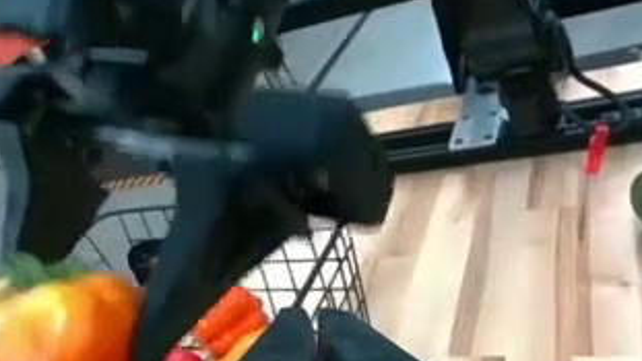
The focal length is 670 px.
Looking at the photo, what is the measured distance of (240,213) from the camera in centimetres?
22.7

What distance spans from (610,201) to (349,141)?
1.528 ft

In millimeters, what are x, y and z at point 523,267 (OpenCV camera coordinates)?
(165, 72, 567)

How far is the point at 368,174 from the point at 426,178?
1.730ft

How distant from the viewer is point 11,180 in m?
0.259

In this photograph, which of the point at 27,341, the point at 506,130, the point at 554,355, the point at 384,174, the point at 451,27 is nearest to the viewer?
the point at 27,341

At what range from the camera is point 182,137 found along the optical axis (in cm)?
24.8

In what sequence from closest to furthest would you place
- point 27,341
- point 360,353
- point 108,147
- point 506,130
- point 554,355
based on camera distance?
1. point 360,353
2. point 27,341
3. point 108,147
4. point 554,355
5. point 506,130

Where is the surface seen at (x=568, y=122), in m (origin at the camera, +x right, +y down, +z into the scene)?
(0.249, -0.058, 0.711)

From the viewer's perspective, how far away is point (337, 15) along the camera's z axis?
1.081m

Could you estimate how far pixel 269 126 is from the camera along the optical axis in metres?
0.208

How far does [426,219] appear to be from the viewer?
0.675 meters

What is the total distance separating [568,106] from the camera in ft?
2.413

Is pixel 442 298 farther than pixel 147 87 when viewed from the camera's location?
Yes

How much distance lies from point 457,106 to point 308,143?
26.62 inches

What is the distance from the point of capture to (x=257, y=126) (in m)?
0.210

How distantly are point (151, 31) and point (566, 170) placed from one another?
1.762 ft

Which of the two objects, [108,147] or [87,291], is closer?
[87,291]

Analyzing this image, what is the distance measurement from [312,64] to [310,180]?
3.547 meters

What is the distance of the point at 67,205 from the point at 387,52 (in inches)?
132.30

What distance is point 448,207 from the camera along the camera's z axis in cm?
67.9

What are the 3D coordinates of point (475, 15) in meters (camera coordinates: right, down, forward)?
(0.139, -0.150, 0.635)

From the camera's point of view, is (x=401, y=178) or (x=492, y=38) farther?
(x=401, y=178)
